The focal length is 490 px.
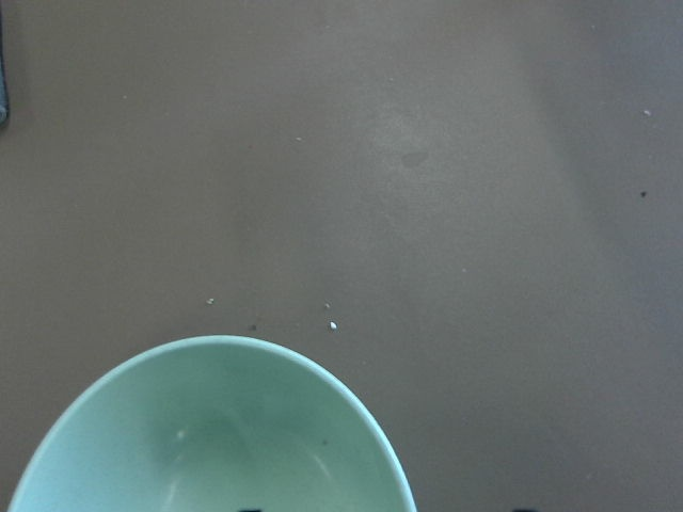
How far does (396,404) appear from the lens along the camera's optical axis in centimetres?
20.4

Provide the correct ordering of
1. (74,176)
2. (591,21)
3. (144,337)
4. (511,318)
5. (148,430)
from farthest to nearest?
(74,176) → (591,21) → (144,337) → (511,318) → (148,430)

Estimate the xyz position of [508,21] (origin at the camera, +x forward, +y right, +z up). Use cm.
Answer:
(26.4, 8.9, 12.5)

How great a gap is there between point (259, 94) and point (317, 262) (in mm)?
108

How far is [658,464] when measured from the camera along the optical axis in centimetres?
18.1

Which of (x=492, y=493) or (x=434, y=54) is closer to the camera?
(x=492, y=493)

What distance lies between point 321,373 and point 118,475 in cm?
9.3

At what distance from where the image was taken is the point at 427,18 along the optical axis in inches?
10.79

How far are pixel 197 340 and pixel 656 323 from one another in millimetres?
178

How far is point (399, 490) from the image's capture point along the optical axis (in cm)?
14.2

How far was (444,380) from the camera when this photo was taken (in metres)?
0.204

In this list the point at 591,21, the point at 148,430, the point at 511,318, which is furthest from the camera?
the point at 591,21

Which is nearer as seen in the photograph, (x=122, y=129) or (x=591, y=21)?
(x=591, y=21)

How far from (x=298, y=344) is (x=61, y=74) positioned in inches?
9.23

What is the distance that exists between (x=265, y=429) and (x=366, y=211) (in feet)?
0.354

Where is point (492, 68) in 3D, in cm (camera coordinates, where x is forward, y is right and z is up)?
(25.5, 7.7, 9.6)

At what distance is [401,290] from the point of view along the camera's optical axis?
0.221 meters

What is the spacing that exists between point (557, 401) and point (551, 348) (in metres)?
0.021

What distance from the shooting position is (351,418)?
0.157 metres

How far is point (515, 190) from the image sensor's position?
229 mm

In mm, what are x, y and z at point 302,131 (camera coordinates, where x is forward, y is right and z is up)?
(261, -21, 65)

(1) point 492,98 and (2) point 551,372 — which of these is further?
(1) point 492,98

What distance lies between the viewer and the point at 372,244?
0.759 feet
